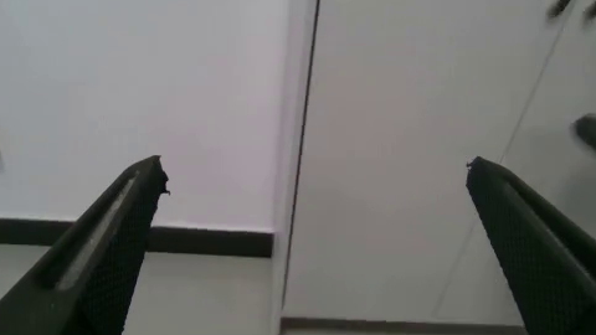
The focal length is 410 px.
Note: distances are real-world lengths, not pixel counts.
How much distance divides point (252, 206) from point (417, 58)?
18.55 inches

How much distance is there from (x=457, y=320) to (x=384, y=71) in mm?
452

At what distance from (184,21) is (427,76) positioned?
378mm

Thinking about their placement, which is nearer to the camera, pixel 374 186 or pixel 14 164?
pixel 374 186

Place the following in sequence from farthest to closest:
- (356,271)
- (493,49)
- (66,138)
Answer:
(66,138), (356,271), (493,49)

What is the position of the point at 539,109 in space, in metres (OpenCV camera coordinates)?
(0.252, -0.060, 0.430)

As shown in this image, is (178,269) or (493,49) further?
(178,269)

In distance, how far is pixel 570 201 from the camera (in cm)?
49.8

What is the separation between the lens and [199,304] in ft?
2.366

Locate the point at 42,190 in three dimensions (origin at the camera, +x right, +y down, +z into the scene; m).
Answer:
(-0.476, 0.043, 0.725)

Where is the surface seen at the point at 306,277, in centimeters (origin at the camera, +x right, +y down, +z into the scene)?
(1.0, 15.2, 54.9)

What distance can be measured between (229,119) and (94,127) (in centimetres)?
22.7

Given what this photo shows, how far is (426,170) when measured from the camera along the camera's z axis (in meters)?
0.465

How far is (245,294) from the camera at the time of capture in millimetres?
747

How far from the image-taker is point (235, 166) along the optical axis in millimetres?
728

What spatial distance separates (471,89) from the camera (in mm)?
414

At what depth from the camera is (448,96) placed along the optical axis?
1.361ft

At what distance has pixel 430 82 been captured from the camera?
406 mm

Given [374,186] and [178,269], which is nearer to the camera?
[374,186]

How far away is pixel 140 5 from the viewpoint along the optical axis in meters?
0.585

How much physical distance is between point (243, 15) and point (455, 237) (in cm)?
43.3

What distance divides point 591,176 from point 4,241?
0.978 m

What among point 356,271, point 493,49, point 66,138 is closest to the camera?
point 493,49
